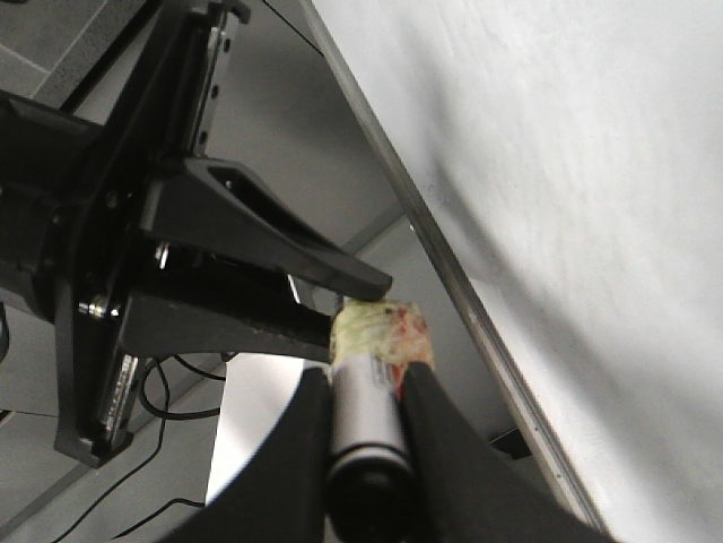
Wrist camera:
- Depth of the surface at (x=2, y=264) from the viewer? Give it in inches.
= 6.3
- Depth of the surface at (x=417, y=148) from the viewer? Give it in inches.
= 11.5
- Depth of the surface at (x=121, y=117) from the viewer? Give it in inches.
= 6.2
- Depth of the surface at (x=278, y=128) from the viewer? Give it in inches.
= 45.8
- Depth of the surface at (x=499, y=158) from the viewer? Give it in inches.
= 8.3
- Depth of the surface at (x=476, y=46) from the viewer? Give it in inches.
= 8.2
